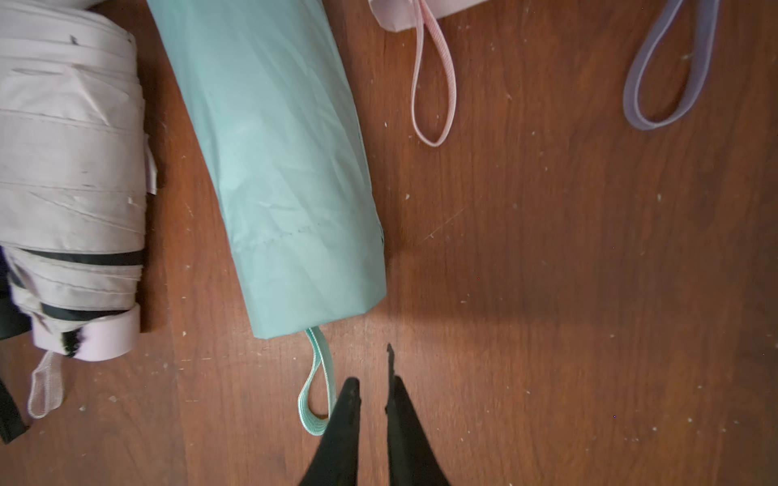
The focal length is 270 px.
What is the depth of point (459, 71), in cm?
13.0
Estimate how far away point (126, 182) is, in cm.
13.3
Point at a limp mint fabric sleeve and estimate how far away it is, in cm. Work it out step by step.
Location: (252, 53)
Endpoints: (209, 171), (358, 123)
Apparent size = √((358 − 209)² + (171 − 123)²) = 157 px
True size ≈ 6.7 cm
Depth = focal length × true size / apparent size = 270 × 6.7 / 157 = 11.5 cm
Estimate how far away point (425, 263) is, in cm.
14.3
